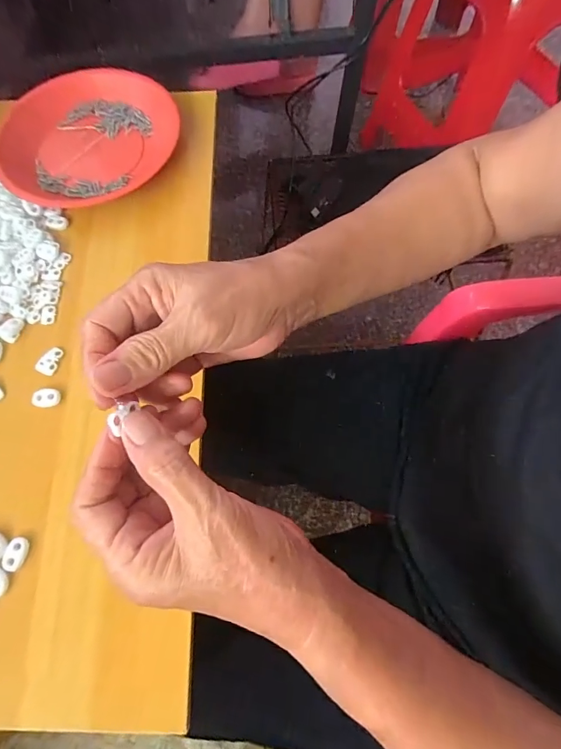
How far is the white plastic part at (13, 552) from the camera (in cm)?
29.9
